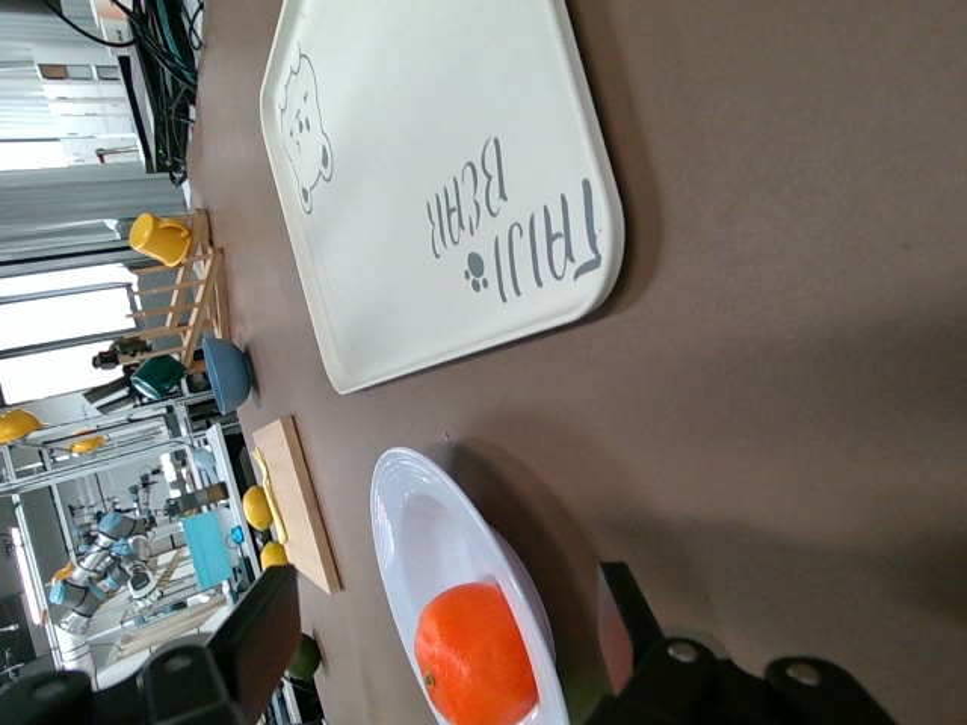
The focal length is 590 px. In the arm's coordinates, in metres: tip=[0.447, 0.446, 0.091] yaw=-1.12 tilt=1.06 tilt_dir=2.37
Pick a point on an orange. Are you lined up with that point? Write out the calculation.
Orange: pixel (472, 653)
Where the gripper would land if lowered straight down: (673, 478)
Gap right in the image ≈ -0.069 m
Gap up in the image ≈ -0.129 m
Image right, in the arm's axes = (cos(yaw), sin(yaw)) = (cos(-1.12), sin(-1.12)) = (0.436, -0.900)
Image up, in the arm's axes = (-sin(yaw), cos(yaw)) = (0.900, 0.436)
Move = gap right × image right + gap up × image up = -0.069 × (0.436, -0.900) + (-0.129) × (0.900, 0.436) = (-0.146, 0.006) m
Goal = tip + move = (0.447, 0.446) + (-0.146, 0.006) = (0.301, 0.452) m
Length of the move = √((-0.146)² + 0.006²) = 0.146 m
Lined up (within 0.02 m)? 0.146 ≥ 0.02, so no
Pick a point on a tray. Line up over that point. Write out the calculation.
Tray: pixel (441, 169)
Where the gripper would land if lowered straight down: (673, 478)
Gap right in the image ≈ -0.155 m
Gap up in the image ≈ 0.093 m
Image right, in the arm's axes = (cos(yaw), sin(yaw)) = (cos(-1.12), sin(-1.12)) = (0.436, -0.900)
Image up, in the arm's axes = (-sin(yaw), cos(yaw)) = (0.900, 0.436)
Move = gap right × image right + gap up × image up = -0.155 × (0.436, -0.900) + 0.093 × (0.900, 0.436) = (0.016, 0.180) m
Goal = tip + move = (0.447, 0.446) + (0.016, 0.180) = (0.463, 0.626) m
Length of the move = √(0.016² + 0.180²) = 0.181 m
Lined up before the move (within 0.02 m)? 0.181 ≥ 0.02, so no
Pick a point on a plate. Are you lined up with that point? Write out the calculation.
Plate: pixel (438, 544)
Where the gripper would land if lowered straight down: (673, 478)
Gap right in the image ≈ -0.163 m
Gap up in the image ≈ -0.142 m
Image right, in the arm's axes = (cos(yaw), sin(yaw)) = (cos(-1.12), sin(-1.12)) = (0.436, -0.900)
Image up, in the arm's axes = (-sin(yaw), cos(yaw)) = (0.900, 0.436)
Move = gap right × image right + gap up × image up = -0.163 × (0.436, -0.900) + (-0.142) × (0.900, 0.436) = (-0.199, 0.085) m
Goal = tip + move = (0.447, 0.446) + (-0.199, 0.085) = (0.248, 0.531) m
Length of the move = √((-0.199)² + 0.085²) = 0.216 m
Lined up (within 0.02 m)? 0.216 ≥ 0.02, so no
